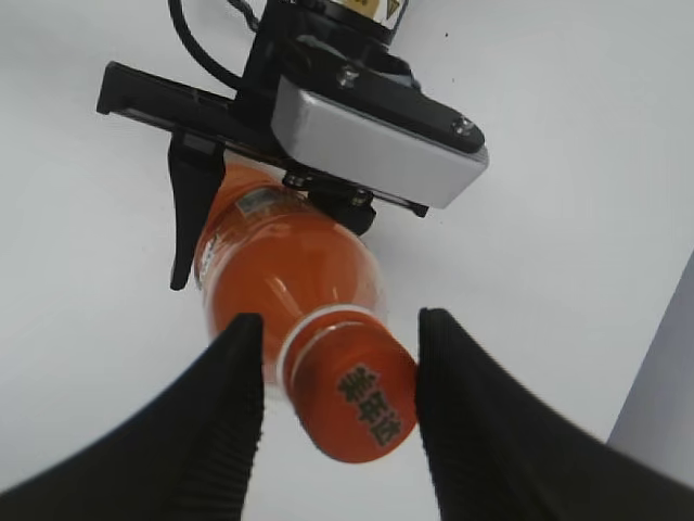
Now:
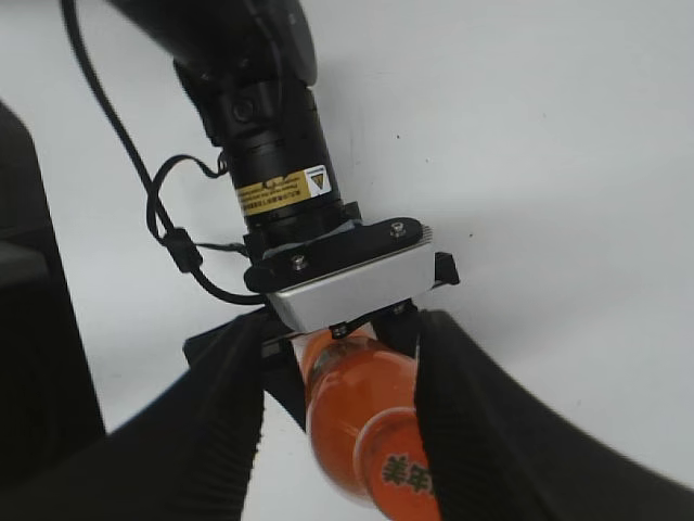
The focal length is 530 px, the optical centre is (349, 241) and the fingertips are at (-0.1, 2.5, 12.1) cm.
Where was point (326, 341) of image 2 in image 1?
[269, 180]
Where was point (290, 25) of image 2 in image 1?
out of view
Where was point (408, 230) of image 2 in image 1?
[472, 134]
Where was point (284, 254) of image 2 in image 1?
[329, 55]
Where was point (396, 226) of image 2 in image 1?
[465, 120]
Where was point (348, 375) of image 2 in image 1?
[302, 236]
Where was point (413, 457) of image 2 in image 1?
[382, 382]
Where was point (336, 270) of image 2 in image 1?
[377, 118]
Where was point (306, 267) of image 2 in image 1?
[349, 88]
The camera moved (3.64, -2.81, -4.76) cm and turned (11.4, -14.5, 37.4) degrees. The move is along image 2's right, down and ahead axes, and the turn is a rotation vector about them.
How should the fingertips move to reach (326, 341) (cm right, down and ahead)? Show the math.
In image 1: (269, 180)
Lens distortion: small
Without the rotation = (269, 180) rotated by (-11.4, 14.5, -37.4) degrees = (408, 297)
Disparity in x = 408 − 326 = 82 px
Pixels from centre = 408 − 349 = 59 px
Depth = (focal length × move right − pixels from centre × move ahead) ÷ disparity = (530 × 3.64 − 59 × (-4.76)) ÷ 82 = (1929.2 − (-280.84)) ÷ 82 = 2210.04 ÷ 82 = 27.0 cm
Right of the camera = (x − centre x) × depth ÷ focal length = (326 − 349) × 27.0 ÷ 530 = -1.2 cm
Down from the camera = (y − centre y) × depth ÷ focal length = (341 − 241) × 27.0 ÷ 530 = 5.1 cm
Offset = (right, down, depth) − fingertips = (-1.2, 5.1, 27.0) − (-0.1, 2.5, 12.1) = (-1.1, 2.6, 14.9) cm
Between the fingers? no
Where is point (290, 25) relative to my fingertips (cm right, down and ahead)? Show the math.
In image 1: out of view, so can't triangulate
Estimated depth ≈ 25.6 cm
Right of the camera = (x − centre x) × depth ÷ focal length = (290 − 349) × 25.6 ÷ 530 = -2.8 cm
Down from the camera = (y − centre y) × depth ÷ focal length = (25 − 241) × 25.6 ÷ 530 = -10.4 cm
Offset = (right, down, depth) − fingertips = (-2.8, -10.4, 25.6) − (-0.1, 2.5, 12.1) = (-2.7, -12.9, 13.5) cm
Between the fingers? no
